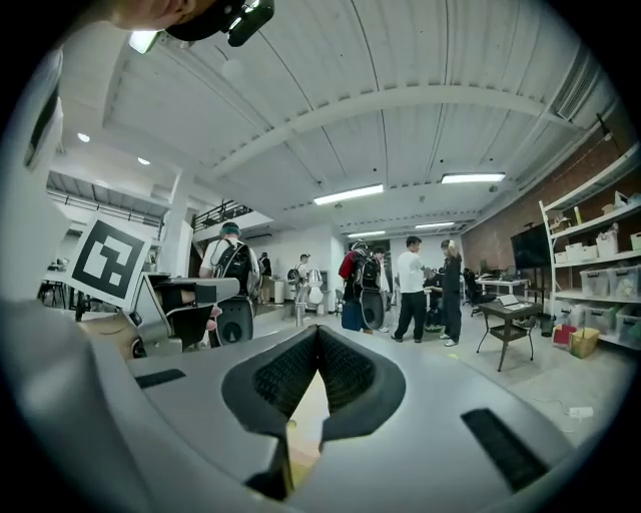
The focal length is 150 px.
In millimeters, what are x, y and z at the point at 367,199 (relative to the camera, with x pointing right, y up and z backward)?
(1105, 1282, -3422)

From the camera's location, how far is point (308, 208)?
12.769ft

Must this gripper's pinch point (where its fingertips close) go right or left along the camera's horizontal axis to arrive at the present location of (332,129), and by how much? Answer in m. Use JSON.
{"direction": "right", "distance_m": 0.150}

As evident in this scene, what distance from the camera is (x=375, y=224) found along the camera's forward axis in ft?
15.963

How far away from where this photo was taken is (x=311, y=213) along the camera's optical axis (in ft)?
13.902

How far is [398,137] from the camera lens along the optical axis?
1639 millimetres

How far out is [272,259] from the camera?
515.7cm

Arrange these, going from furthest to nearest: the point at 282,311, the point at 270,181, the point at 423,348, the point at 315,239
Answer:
1. the point at 315,239
2. the point at 282,311
3. the point at 270,181
4. the point at 423,348

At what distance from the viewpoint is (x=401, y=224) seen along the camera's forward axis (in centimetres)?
451.8

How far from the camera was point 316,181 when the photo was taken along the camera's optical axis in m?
2.770

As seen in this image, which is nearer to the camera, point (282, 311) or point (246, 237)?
point (282, 311)

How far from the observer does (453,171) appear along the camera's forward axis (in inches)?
81.99

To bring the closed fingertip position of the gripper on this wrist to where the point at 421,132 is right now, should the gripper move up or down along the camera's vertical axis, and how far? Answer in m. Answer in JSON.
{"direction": "up", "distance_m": 1.673}

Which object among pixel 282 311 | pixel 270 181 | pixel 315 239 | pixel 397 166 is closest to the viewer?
pixel 397 166

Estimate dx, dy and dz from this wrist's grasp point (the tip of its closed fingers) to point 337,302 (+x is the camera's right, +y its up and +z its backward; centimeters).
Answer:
(48.3, -137.3, -419.7)

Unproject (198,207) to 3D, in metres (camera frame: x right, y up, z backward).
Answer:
(-6.350, 2.377, -6.460)

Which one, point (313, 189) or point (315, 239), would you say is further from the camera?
point (315, 239)

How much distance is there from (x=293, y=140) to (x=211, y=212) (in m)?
6.227

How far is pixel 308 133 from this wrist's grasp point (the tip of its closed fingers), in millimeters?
2263

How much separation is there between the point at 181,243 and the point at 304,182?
11.472 ft

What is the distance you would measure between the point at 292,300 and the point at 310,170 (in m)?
3.905

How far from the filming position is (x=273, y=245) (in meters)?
5.220

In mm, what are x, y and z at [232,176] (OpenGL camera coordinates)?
(-1640, 1432, -2419)

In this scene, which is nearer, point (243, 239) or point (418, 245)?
point (418, 245)

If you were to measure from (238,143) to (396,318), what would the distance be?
15.845ft

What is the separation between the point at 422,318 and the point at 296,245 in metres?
3.968

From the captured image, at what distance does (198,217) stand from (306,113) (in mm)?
7741
